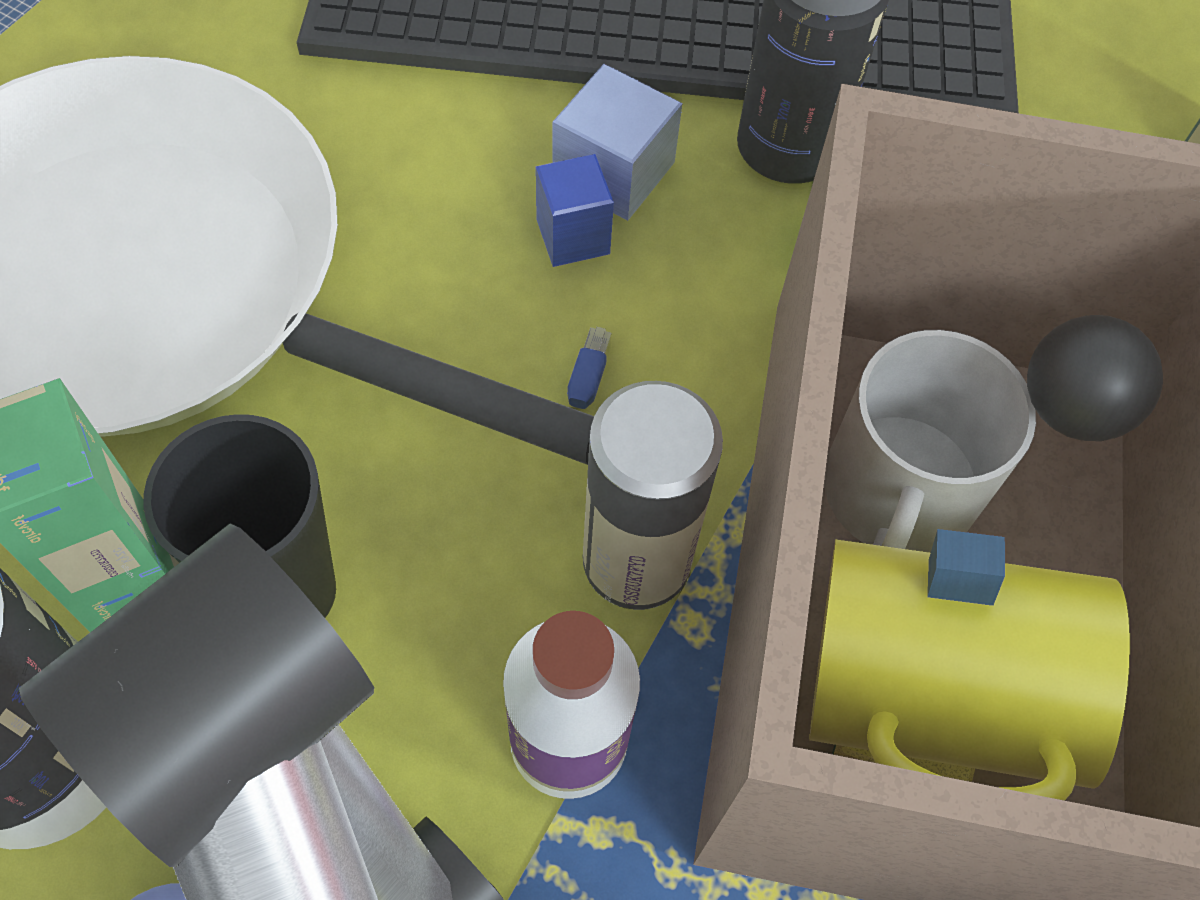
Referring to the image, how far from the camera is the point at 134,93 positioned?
0.699m

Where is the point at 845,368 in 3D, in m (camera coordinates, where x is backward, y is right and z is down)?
(-0.661, 0.131, -0.043)

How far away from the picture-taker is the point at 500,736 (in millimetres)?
568

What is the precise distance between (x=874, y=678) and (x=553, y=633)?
0.127 m

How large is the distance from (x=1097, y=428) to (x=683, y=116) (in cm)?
33.0

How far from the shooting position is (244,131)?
69.6 cm

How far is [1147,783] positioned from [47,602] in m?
0.509

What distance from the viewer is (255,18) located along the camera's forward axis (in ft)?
2.519

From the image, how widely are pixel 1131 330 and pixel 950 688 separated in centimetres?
17.8

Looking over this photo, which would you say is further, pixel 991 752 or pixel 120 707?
pixel 991 752

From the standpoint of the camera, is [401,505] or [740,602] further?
[401,505]

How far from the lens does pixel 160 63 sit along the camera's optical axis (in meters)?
0.689

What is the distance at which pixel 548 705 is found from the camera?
1.524 feet

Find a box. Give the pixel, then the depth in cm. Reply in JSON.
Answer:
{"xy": [72, 507], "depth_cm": 42.6}

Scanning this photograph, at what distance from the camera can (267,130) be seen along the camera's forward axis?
0.687 metres

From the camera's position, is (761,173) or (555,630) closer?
(555,630)

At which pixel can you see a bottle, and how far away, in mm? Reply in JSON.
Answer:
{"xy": [570, 704], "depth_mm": 462}

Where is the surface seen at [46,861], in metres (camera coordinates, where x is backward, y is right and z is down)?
(-0.536, -0.239, 0.178)

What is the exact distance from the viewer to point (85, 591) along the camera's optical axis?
478 millimetres
